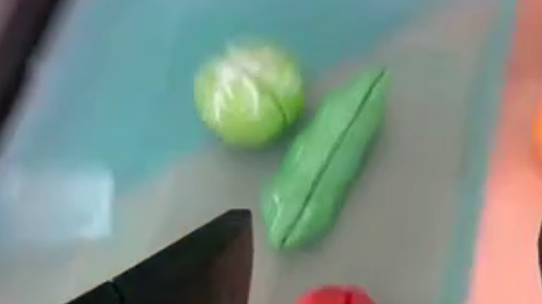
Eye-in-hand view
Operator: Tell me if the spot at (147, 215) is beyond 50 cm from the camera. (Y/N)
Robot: N
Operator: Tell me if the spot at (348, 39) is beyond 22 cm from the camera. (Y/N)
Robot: Y
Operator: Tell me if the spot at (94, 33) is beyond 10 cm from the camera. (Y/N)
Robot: Y
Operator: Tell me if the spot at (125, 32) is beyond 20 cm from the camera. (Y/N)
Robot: Y
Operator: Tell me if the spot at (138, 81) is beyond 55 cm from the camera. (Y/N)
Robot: N
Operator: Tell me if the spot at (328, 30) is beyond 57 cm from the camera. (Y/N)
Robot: N
